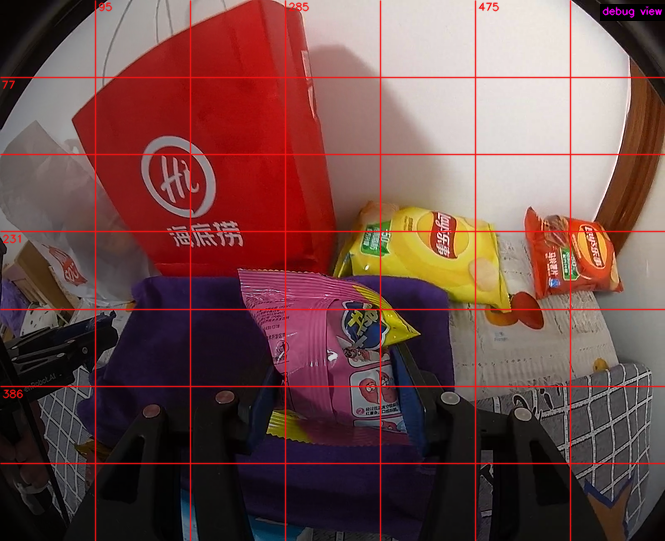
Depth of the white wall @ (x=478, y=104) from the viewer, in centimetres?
19.7 cm.
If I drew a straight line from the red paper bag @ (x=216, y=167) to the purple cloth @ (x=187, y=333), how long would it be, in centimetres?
18.1 cm.
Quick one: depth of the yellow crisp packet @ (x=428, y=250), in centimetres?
24.8 cm.
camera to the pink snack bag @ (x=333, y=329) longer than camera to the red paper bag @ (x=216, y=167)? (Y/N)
N.
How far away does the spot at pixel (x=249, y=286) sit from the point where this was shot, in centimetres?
12.9 cm.
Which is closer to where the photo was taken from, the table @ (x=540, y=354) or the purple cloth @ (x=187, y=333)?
The table.
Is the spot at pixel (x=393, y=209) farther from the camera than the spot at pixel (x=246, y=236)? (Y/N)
Y.
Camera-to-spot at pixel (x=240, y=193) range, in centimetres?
18.3 cm.
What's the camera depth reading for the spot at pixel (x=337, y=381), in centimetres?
8.9 cm.
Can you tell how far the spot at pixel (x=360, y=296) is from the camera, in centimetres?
11.6 cm.
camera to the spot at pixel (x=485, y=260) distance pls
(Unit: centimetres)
24.0 cm.
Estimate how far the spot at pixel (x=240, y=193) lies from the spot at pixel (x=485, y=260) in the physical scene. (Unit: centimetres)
24.4 cm.
